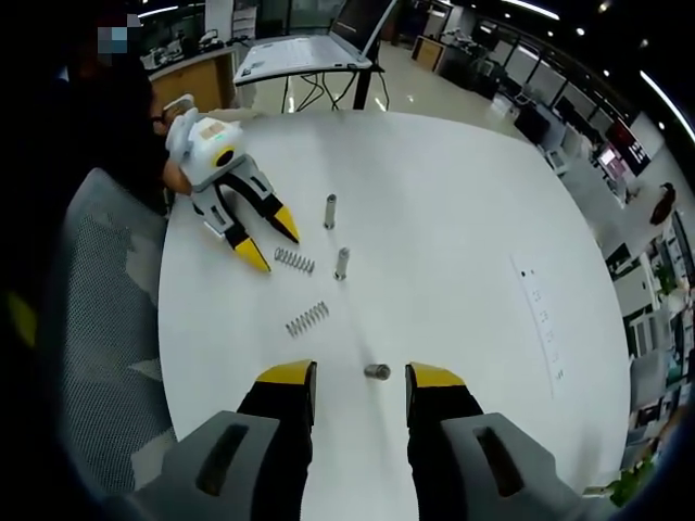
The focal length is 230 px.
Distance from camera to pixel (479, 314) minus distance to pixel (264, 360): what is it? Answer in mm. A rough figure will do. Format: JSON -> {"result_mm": 67}
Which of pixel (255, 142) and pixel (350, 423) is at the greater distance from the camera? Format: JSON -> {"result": "pixel (255, 142)"}
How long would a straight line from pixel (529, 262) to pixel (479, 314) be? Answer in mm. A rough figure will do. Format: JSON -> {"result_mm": 191}
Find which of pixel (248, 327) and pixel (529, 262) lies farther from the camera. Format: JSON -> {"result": "pixel (529, 262)"}
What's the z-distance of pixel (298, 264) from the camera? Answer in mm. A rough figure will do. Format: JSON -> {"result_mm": 284}
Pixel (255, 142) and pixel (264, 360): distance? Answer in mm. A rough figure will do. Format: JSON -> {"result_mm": 393}
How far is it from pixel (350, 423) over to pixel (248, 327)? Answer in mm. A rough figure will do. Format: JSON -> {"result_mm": 160}
